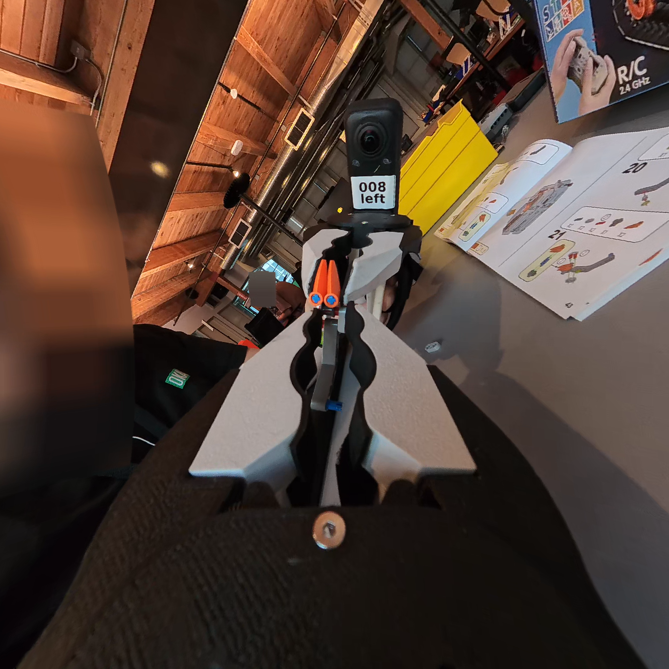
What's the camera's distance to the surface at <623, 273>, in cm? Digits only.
14.5
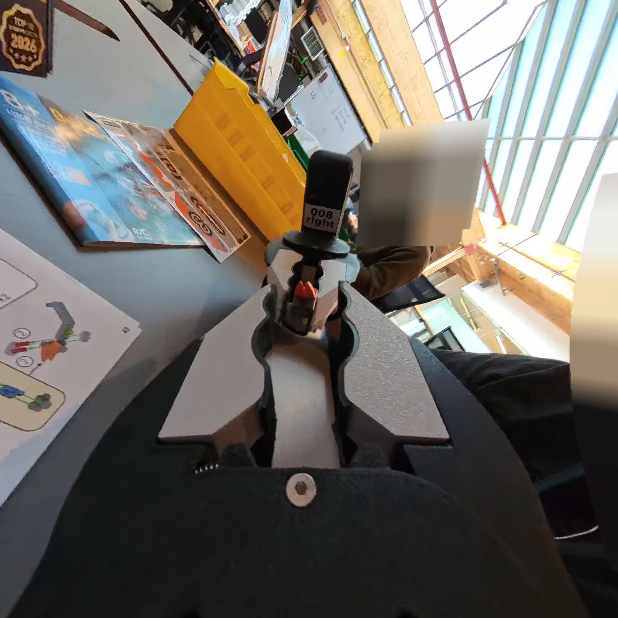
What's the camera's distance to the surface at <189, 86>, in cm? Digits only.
56.6
